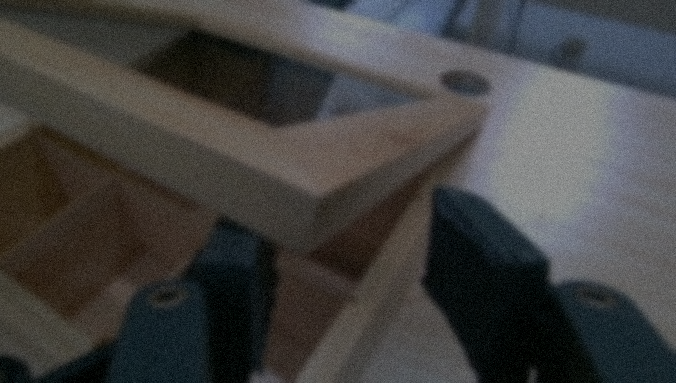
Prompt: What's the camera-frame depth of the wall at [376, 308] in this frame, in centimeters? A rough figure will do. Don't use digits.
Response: eighteen centimetres

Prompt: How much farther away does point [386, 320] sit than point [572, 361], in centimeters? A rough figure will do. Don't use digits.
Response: sixteen centimetres

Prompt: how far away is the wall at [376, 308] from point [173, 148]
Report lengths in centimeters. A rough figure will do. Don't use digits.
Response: twelve centimetres

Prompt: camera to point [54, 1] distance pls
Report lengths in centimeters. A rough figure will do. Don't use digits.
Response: twenty-two centimetres

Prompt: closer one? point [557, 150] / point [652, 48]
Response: point [557, 150]

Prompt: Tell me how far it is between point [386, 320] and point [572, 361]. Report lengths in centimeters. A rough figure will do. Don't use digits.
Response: seventeen centimetres

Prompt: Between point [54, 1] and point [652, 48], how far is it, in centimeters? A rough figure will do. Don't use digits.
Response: two hundred forty-nine centimetres

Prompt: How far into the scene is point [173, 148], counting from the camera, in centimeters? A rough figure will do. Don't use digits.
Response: eight centimetres

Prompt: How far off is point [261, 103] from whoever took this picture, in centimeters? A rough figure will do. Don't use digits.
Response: twenty-nine centimetres

